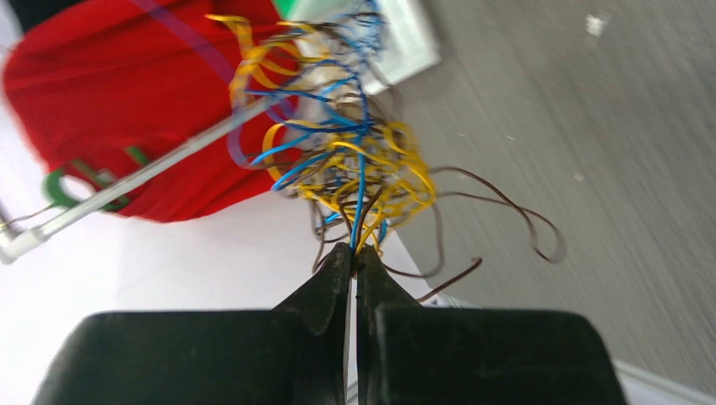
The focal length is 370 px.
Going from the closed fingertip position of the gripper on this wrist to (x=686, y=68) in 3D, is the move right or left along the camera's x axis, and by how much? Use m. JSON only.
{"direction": "right", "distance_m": 0.181}

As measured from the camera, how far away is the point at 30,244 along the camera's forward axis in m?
0.505

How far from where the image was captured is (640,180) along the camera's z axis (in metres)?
0.254

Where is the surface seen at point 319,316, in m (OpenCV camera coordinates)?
(-0.008, 0.023, 0.076)

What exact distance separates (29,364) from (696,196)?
98.4cm

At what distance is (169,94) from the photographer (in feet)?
1.595

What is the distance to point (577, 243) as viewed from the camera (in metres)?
0.343

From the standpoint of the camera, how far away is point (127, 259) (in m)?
0.715

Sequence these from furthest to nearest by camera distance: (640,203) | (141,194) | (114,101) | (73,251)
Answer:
(73,251)
(141,194)
(114,101)
(640,203)

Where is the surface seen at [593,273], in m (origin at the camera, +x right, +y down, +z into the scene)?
(0.226, 0.066, 0.347)

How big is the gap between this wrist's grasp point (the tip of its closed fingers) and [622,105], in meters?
0.213

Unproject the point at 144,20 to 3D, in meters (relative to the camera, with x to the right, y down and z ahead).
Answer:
(-0.235, -0.203, 0.399)

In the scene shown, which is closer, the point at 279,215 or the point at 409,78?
the point at 409,78

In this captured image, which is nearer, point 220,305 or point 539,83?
point 539,83

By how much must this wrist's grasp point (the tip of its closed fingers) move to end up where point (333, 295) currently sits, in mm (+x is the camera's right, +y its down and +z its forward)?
(-3, 4, -61)

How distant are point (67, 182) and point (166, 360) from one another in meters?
0.615

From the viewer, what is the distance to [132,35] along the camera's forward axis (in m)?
0.401

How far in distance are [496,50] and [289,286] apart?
2.051ft

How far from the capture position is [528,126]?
31.5 centimetres

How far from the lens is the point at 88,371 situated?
0.102 feet

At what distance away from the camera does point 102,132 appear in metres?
0.468

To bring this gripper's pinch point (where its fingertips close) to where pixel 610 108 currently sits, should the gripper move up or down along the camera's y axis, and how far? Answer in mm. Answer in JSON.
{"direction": "up", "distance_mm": 83}

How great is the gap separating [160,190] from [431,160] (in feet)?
1.495

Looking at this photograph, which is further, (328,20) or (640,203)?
(328,20)

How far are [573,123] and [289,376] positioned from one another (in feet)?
0.995

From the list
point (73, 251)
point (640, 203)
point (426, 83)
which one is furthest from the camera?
point (73, 251)

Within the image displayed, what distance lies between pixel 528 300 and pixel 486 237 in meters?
0.100
